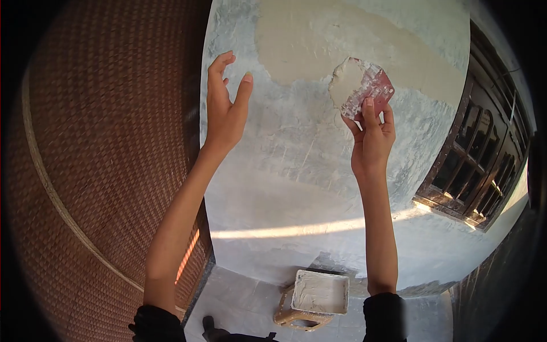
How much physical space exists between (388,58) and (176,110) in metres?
0.761

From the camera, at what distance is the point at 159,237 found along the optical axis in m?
0.212

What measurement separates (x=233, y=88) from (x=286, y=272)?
1241mm

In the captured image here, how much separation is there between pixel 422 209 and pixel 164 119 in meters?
1.134

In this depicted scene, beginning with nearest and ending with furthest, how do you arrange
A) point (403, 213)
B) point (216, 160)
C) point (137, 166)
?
point (216, 160) → point (137, 166) → point (403, 213)

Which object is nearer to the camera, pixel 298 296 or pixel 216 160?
pixel 216 160

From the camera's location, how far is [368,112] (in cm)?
22.2

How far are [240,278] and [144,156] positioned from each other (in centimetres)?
129.4

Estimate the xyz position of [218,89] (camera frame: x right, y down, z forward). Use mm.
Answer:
(-75, -117, 210)

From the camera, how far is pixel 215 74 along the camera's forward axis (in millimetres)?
200

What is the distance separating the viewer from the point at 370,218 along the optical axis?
25.3 centimetres

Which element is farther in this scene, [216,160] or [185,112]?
[185,112]

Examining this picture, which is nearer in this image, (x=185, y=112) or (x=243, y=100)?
(x=243, y=100)

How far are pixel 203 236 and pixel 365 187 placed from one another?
1.291 metres

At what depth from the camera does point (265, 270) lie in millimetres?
1223

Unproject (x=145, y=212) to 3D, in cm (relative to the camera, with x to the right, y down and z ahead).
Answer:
(-49.3, 14.3, 53.6)

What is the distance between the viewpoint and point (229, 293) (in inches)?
45.17

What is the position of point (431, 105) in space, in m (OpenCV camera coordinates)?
(0.523, -0.230, 0.359)

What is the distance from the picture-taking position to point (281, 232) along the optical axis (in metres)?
0.866

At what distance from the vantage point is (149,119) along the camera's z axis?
0.449 meters

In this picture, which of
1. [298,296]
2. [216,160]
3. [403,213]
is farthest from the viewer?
[298,296]

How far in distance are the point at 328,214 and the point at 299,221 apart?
0.144 metres

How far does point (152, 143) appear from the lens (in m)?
0.507
